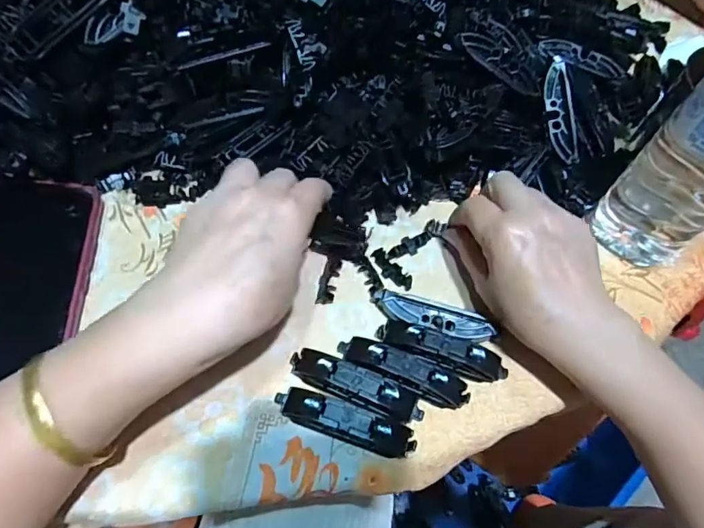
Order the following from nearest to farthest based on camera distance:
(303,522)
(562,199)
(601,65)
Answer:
(303,522) < (562,199) < (601,65)

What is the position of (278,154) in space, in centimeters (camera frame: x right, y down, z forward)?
(-5.1, -7.6, 34.8)

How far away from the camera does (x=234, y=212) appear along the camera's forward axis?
0.249m

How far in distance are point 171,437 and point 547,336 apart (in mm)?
216

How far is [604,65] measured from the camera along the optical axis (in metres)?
0.391

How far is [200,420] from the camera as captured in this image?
0.939ft

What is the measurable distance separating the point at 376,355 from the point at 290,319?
62 millimetres

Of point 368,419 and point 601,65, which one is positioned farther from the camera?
point 601,65

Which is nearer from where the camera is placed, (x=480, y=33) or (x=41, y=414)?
(x=41, y=414)

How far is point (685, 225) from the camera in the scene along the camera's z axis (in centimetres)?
34.2

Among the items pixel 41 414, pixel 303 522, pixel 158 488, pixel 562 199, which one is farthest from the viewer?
pixel 562 199

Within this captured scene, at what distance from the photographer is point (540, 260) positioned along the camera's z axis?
0.273m

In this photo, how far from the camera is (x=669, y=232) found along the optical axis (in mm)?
351

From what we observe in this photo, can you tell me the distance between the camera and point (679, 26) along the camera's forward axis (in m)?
0.505

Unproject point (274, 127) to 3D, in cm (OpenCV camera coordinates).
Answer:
(-5.5, -9.7, 35.5)

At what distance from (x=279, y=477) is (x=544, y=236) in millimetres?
197

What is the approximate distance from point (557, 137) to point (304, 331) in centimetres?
23.4

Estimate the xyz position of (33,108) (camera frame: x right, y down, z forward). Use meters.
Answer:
(-0.202, -0.098, 0.320)

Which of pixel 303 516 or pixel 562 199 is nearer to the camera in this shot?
pixel 303 516

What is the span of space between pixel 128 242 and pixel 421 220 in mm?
205

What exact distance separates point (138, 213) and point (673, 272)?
0.389 metres

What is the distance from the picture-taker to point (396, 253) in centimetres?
34.3

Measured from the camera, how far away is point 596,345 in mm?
268
